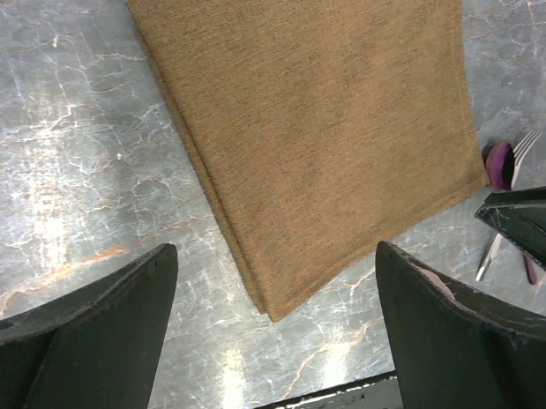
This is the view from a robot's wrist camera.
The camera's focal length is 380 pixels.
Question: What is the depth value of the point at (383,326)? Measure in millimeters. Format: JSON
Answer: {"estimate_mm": 379}

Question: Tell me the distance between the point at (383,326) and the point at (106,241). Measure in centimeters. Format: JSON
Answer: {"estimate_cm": 27.2}

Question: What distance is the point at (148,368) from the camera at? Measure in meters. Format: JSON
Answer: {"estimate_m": 0.116}

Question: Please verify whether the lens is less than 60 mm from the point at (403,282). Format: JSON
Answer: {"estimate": false}

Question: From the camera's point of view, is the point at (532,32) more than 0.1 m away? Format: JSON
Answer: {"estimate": true}

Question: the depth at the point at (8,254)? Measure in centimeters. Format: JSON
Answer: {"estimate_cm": 23.6}

